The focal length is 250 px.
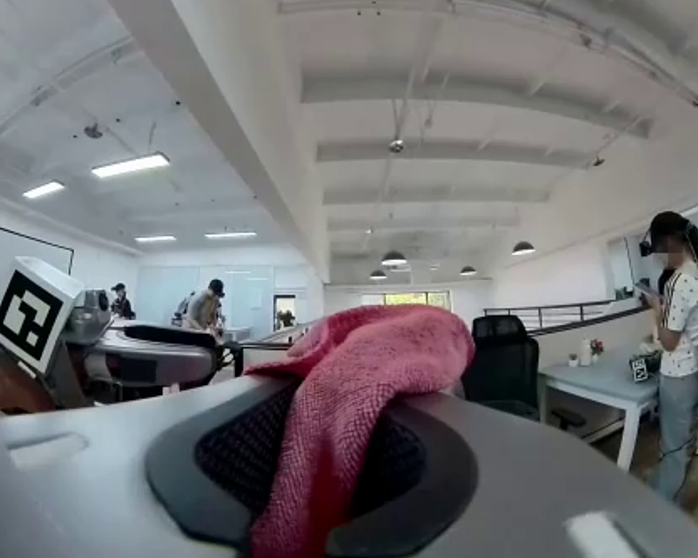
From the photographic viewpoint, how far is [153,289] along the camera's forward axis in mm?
5063

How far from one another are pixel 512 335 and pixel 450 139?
135.12 inches

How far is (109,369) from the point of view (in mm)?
144

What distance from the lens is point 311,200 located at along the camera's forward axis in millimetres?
3705

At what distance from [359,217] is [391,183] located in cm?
130.5

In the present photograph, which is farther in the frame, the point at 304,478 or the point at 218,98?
the point at 218,98

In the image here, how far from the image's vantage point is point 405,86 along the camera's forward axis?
2368 millimetres

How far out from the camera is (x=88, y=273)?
3.831 m

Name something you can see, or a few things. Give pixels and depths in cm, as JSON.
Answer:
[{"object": "cloth", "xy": [364, 369], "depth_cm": 8.8}]

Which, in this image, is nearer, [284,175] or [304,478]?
[304,478]

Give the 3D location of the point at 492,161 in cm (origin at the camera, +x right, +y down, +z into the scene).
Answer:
(252.0, -195.3, 381.7)

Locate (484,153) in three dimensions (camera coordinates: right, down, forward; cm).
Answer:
(236.8, -209.1, 379.4)

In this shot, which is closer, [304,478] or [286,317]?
[304,478]

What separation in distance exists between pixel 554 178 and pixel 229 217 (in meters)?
7.201

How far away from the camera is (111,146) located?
97.85 inches

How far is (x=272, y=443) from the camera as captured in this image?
3.40 inches

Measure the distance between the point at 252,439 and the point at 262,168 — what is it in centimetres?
177.6

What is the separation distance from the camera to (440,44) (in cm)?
184.1
